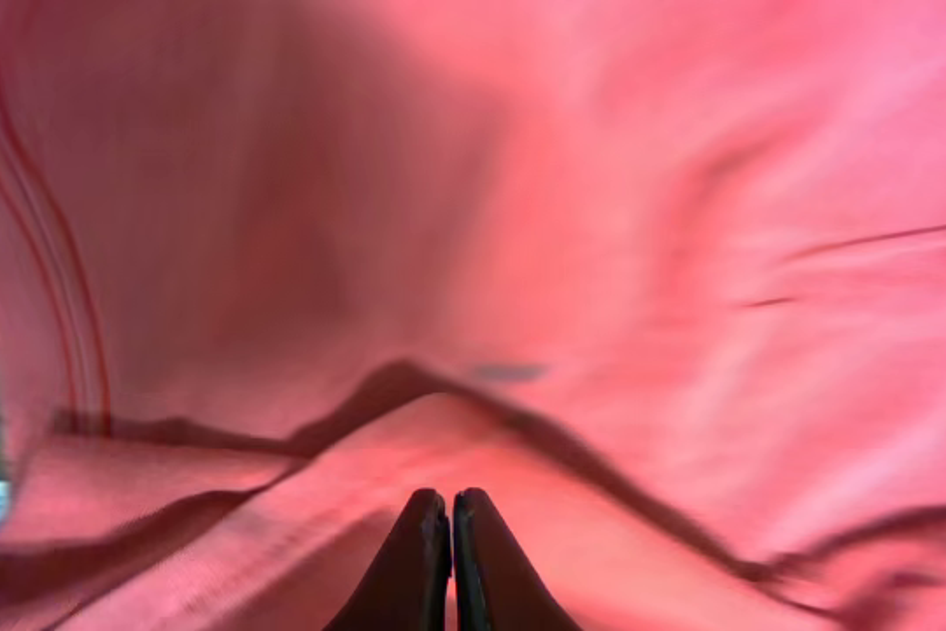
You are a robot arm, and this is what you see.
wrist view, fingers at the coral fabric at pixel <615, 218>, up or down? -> Up
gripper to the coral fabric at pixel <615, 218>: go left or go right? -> Right
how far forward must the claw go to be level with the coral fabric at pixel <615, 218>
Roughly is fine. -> ~3 inches
